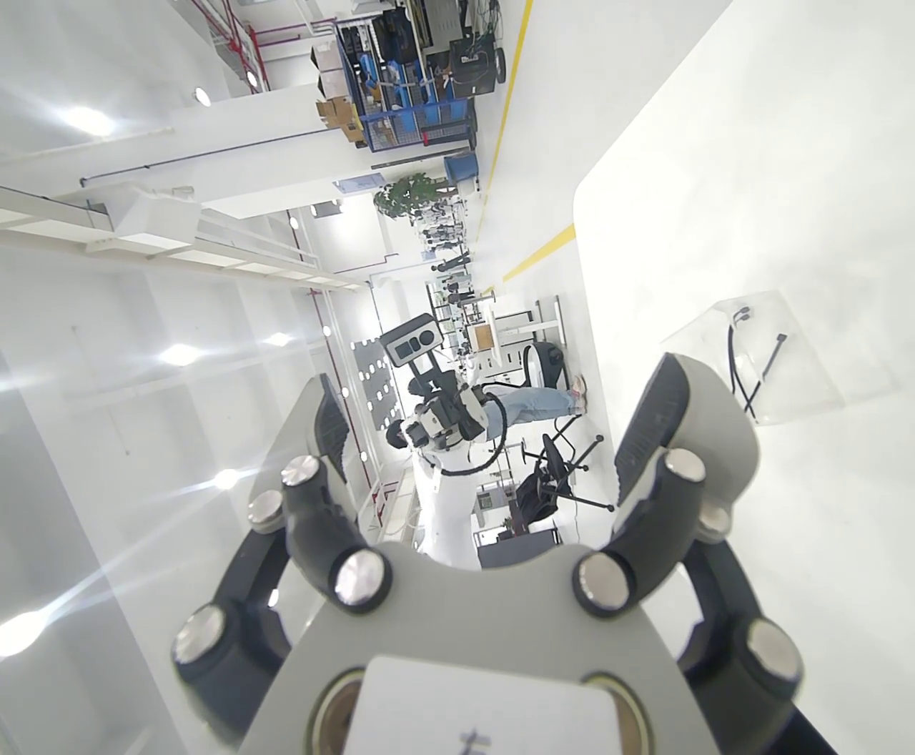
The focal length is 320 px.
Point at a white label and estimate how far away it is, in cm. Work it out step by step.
Pixel: (414, 706)
Endpoints: (357, 705), (614, 705)
Size in the image = 614 − 357 = 257 px
Actual size ≈ 3.6 cm
Distance = focal length × actual size ÷ size in the image = 320 × 3.6 ÷ 257 = 4.5 cm
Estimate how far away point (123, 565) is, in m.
3.04
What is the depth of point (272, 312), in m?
5.60
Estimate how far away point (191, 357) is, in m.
4.14
